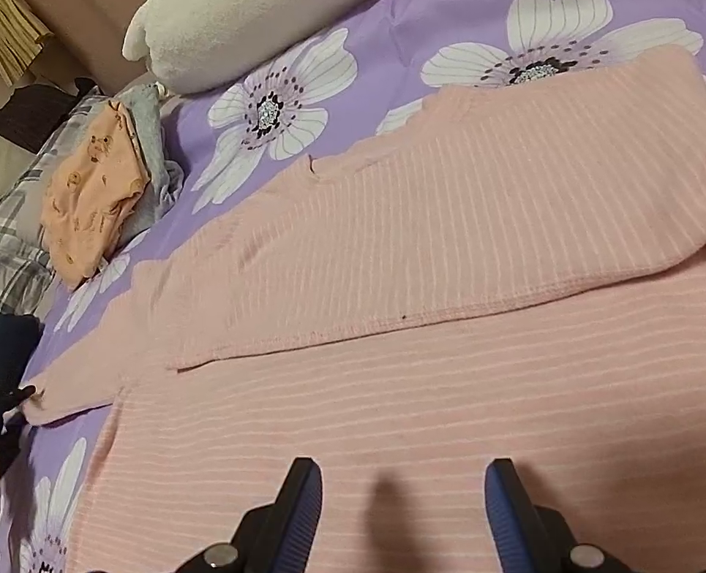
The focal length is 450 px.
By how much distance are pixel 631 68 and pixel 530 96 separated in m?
0.065

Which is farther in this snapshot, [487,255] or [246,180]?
[246,180]

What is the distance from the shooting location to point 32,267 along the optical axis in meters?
0.861

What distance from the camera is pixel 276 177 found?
1.144 feet

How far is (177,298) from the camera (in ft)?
1.073

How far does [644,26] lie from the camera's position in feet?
0.783

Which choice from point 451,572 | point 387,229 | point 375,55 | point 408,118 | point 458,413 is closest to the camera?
point 451,572

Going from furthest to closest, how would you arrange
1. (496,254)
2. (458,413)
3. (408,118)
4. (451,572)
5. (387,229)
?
(408,118) > (387,229) > (496,254) > (458,413) > (451,572)

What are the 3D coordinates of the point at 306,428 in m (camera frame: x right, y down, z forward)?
(-0.019, 0.057, 0.174)

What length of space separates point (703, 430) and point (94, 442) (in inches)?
14.89

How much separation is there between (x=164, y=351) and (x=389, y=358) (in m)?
0.185

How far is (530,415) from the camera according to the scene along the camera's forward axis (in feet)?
0.409

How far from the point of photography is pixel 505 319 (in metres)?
0.153

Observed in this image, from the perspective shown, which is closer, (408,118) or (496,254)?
(496,254)

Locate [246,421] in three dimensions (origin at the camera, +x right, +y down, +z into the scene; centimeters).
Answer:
(-5.0, 6.1, 19.7)

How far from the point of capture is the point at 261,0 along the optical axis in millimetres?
389

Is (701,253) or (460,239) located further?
(460,239)

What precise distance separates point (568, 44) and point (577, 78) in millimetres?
75

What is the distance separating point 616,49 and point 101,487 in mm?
451

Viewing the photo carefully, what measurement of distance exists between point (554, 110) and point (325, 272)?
15.2 centimetres

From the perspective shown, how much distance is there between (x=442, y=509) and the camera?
4.80 inches

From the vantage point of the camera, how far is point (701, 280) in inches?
4.55

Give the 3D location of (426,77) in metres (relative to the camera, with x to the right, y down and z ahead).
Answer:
(0.055, -0.175, 0.340)
